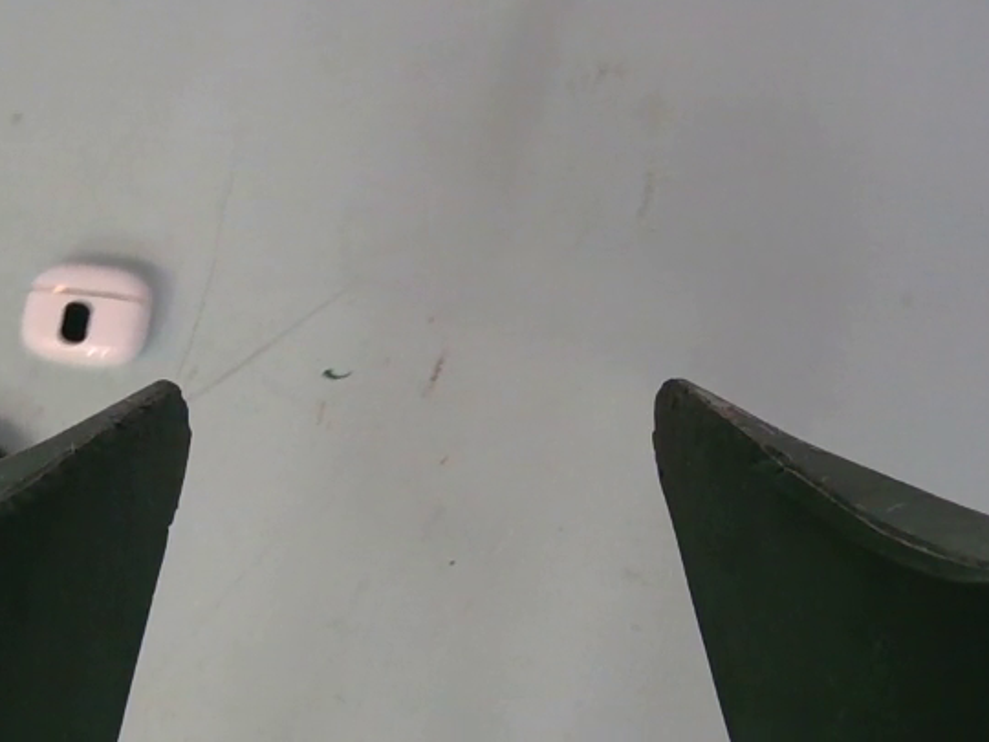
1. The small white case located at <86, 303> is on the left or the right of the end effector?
Left, no doubt.
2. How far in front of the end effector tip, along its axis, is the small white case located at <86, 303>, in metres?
I'd say 0.134m.
